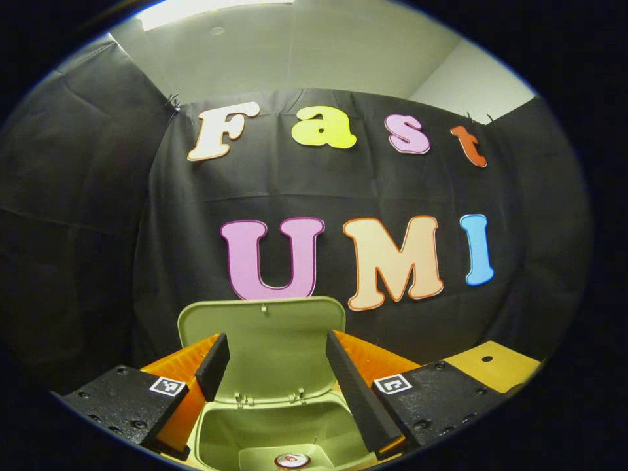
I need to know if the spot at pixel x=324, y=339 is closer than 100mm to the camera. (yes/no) no
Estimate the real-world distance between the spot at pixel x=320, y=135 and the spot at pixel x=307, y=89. 325mm
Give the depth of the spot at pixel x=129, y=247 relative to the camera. 482mm
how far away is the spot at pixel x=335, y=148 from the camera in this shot 650mm
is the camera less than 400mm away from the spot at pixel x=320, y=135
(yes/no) no
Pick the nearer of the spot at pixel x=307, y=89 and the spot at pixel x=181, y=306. the spot at pixel x=181, y=306
